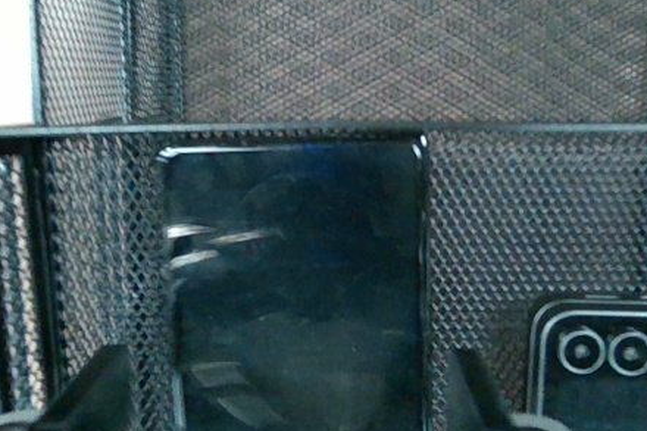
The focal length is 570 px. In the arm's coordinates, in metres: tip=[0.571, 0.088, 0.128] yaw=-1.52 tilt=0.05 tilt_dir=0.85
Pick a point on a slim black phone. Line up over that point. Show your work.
Slim black phone: at (297, 311)
Spot straight below the gripper: (294, 365)
Gap right in the image: about 0.001 m
Gap up in the image: about 0.017 m
Image right, in the arm's axes = (cos(yaw), sin(yaw)) = (cos(-1.52), sin(-1.52)) = (0.051, -0.999)
Image up, in the arm's axes = (-sin(yaw), cos(yaw)) = (0.999, 0.051)
Move = gap right * image right + gap up * image up = 0.001 * (0.051, -0.999) + 0.017 * (0.999, 0.051) = (0.017, 0.000) m
Target = tip + move = (0.571, 0.088) + (0.017, 0.000) = (0.588, 0.088) m
Distance to move = sqrt(0.017^2 + 0.000^2) = 0.017 m
Lined up before the move (within 0.02 m)? 0.017 < 0.02, so yes
